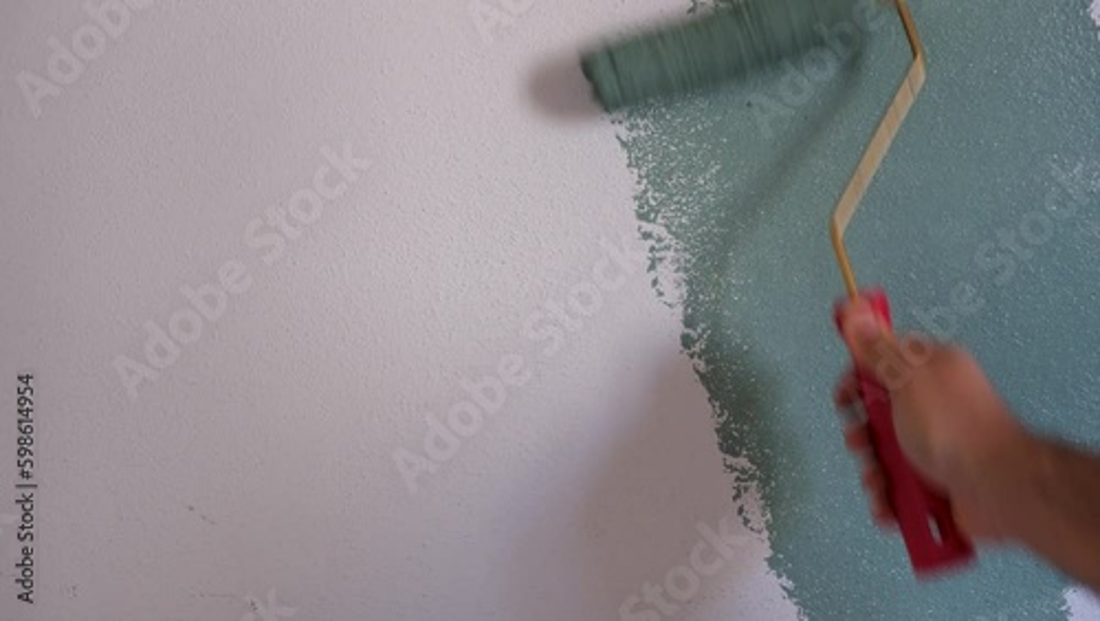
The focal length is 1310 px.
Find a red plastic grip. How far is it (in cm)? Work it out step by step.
Position in the image: (905, 481)
Edges: (841, 302), (940, 571)
Apparent size = √((940 − 841)² + (571 − 302)²) = 287 px
Actual size ≈ 12.8 cm
Depth = focal length × actual size / apparent size = 1310 × 12.8 / 287 = 58.4 cm
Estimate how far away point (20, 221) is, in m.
0.697
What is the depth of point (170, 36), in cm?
68.6
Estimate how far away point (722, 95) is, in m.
0.668
